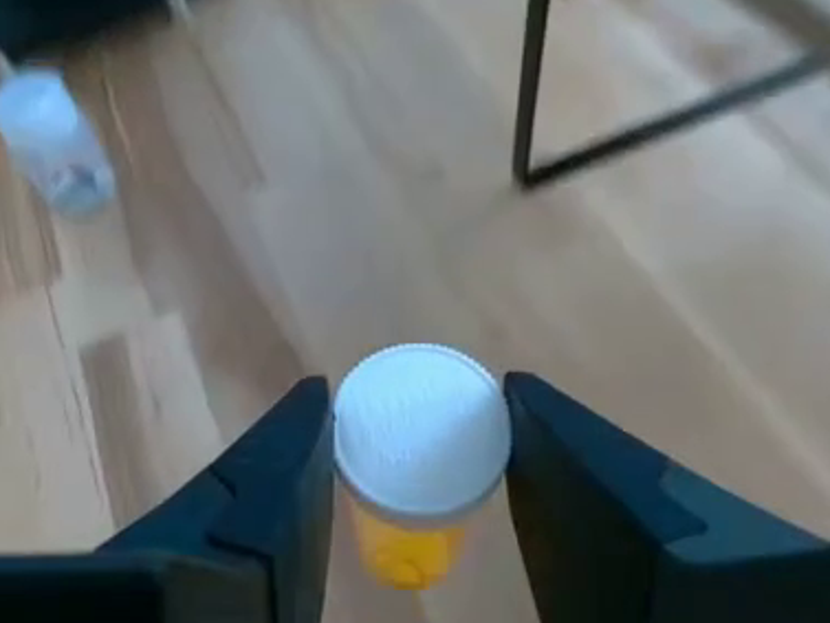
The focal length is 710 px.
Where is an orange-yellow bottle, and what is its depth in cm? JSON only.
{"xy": [421, 412], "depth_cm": 9.9}
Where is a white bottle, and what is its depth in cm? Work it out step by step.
Pixel: (40, 119)
Edges: (16, 70), (86, 212)
Span in pixels = sqrt((86 - 16)**2 + (212 - 70)**2) = 158 px
Real span ~ 6.9 cm
Distance = focal length * real span / span in pixels = 710 * 6.9 / 158 = 31.0 cm
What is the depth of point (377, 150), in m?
0.338
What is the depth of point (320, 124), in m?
0.353
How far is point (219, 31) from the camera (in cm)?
40.6
